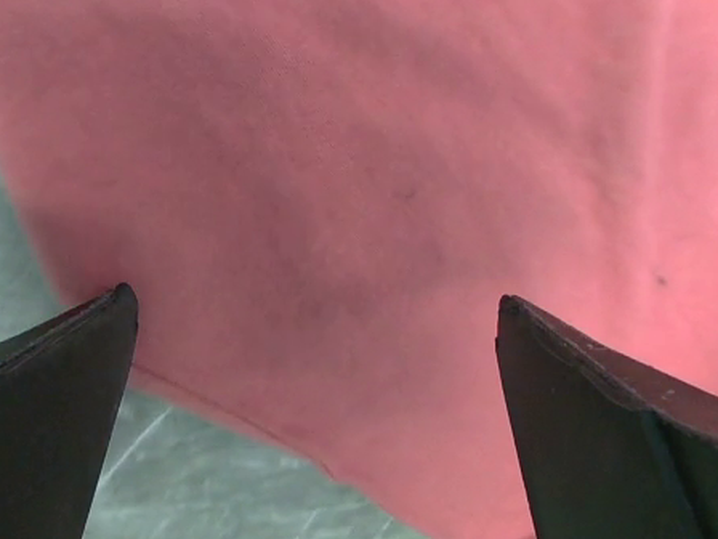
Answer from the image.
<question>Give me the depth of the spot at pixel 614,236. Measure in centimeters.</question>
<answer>21.4 cm.</answer>
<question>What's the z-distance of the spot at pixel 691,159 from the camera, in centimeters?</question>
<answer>21.2 cm.</answer>
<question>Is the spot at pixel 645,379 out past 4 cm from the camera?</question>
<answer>Yes.</answer>
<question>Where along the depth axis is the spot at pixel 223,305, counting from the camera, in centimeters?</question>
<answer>17.0 cm.</answer>
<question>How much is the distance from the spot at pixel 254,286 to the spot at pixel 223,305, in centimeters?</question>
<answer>1.0 cm.</answer>
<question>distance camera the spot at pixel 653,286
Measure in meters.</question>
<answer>0.232 m.</answer>
